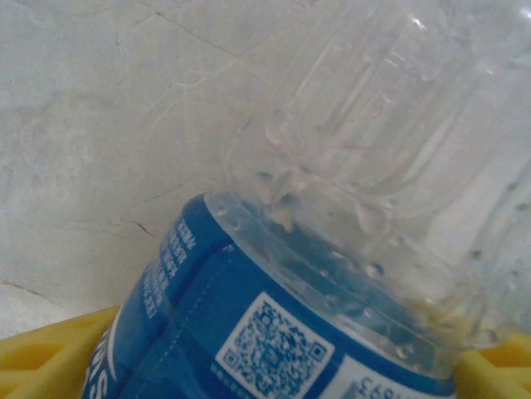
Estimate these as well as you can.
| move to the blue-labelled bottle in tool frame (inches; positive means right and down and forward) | (1.2, -0.5, 0.6) |
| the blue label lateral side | left |
